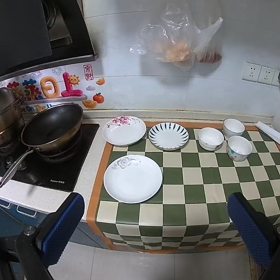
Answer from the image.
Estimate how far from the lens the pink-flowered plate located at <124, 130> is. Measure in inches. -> The pink-flowered plate located at <124, 130> sits about 32.1 inches away.
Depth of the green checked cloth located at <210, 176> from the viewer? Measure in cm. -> Roughly 62.2 centimetres.
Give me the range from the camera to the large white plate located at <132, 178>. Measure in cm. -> Maybe 61.6 centimetres.
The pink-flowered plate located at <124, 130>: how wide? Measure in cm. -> Looks like 20.5 centimetres.
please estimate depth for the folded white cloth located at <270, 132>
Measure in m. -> 0.769 metres from the camera.
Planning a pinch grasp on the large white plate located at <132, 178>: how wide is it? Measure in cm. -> My estimate is 20.8 centimetres.
